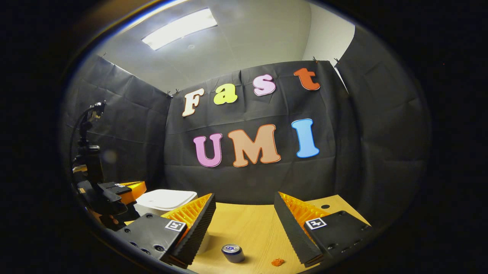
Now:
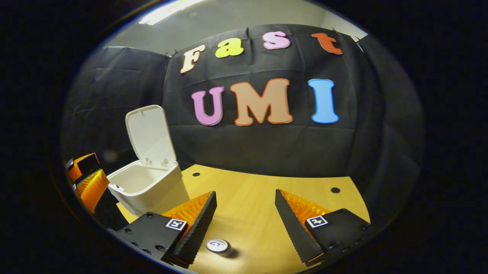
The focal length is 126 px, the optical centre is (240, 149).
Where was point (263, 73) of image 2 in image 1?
[254, 120]
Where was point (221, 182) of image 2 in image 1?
[224, 212]
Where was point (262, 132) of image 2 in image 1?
[256, 171]
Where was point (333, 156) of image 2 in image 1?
[320, 182]
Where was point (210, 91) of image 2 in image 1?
[210, 137]
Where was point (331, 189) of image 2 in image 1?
[322, 206]
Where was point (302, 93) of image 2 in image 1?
[287, 134]
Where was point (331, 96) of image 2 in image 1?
[311, 132]
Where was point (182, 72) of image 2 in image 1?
[184, 116]
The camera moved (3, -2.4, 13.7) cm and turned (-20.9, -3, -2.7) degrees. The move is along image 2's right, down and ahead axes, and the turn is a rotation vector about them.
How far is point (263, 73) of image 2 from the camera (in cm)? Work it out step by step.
Same point in image 1: (254, 120)
Lens distortion: too large to triangulate
Estimated depth ~ 61.6 cm
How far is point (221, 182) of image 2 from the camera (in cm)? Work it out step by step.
Same point in image 1: (224, 212)
Lens distortion: too large to triangulate
Estimated depth ~ 66.8 cm
